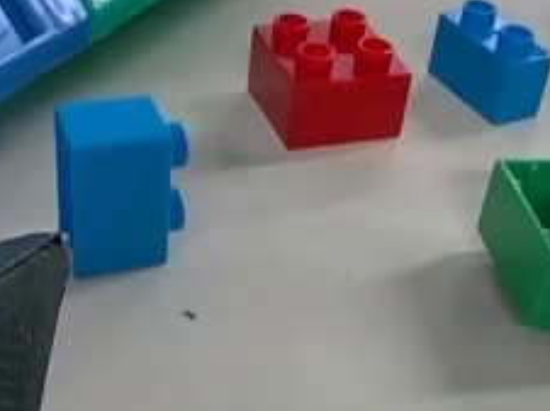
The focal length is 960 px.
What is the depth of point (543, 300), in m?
0.188
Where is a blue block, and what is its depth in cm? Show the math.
Pixel: (118, 147)
Opposite edges: (119, 98), (128, 268)
Size in the image = sqrt((128 - 119)^2 + (268 - 98)^2) = 170 px
Physical size: about 3.5 cm
Depth = focal length * physical size / size in the image = 960 * 3.5 / 170 = 19.8 cm
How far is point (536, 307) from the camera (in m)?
0.190
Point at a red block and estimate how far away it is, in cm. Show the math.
Pixel: (329, 81)
Opposite edges: (248, 86), (406, 68)
Size in the image = sqrt((406 - 248)^2 + (86 - 68)^2) = 159 px
Physical size: about 4.2 cm
Depth = focal length * physical size / size in the image = 960 * 4.2 / 159 = 25.4 cm
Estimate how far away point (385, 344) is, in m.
0.189
